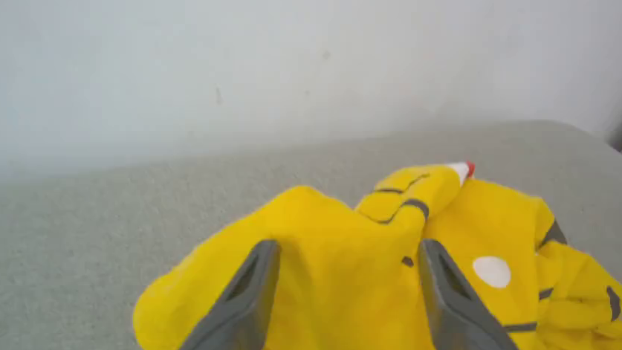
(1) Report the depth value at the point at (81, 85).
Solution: 0.390 meters
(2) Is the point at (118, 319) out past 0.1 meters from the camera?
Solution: Yes
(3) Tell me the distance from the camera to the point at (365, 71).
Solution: 0.501 meters
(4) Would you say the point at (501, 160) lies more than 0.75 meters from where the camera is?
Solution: No
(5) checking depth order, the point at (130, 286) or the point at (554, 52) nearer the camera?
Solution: The point at (130, 286)
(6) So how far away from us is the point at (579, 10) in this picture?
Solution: 0.554 meters
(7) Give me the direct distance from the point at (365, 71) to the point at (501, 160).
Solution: 0.220 meters
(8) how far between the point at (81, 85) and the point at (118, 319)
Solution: 0.282 meters
